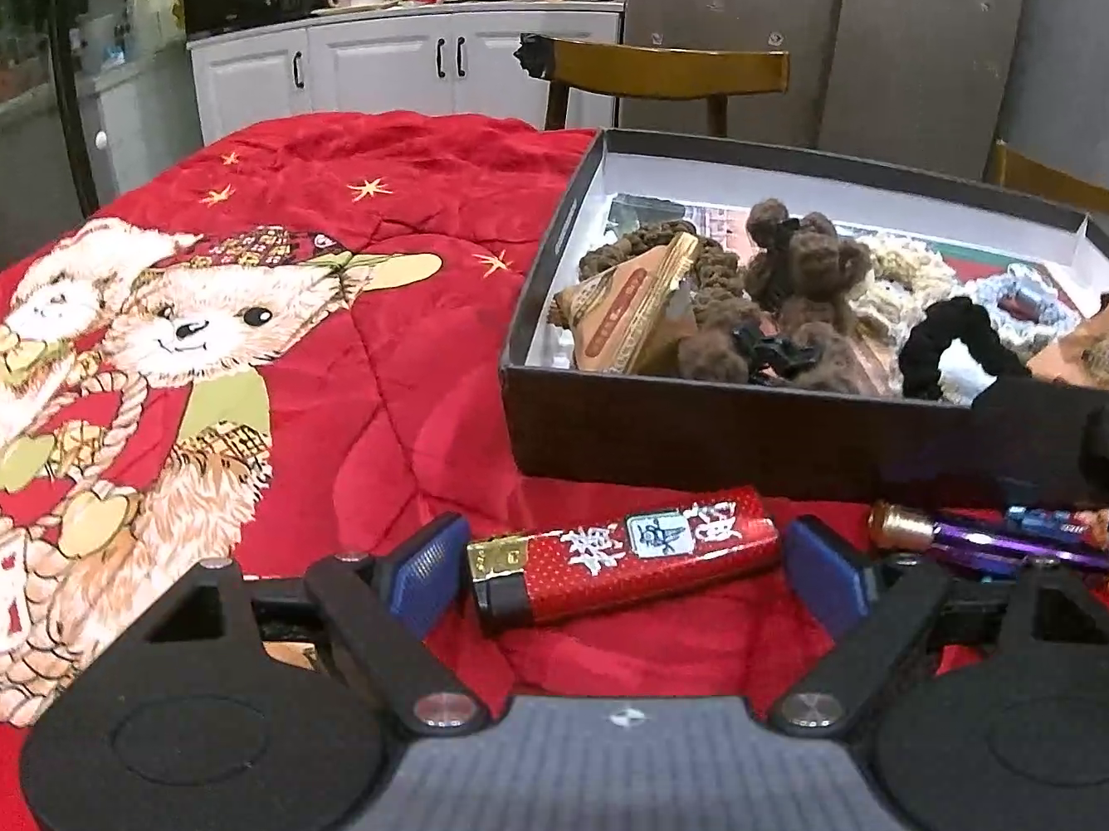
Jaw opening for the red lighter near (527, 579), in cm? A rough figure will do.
2 cm
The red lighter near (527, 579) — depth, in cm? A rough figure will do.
14 cm
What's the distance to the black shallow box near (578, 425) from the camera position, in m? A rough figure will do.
0.17 m
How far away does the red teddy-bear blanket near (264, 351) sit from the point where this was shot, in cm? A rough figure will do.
22 cm
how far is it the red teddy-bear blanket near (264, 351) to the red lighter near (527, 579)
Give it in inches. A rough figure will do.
6 in
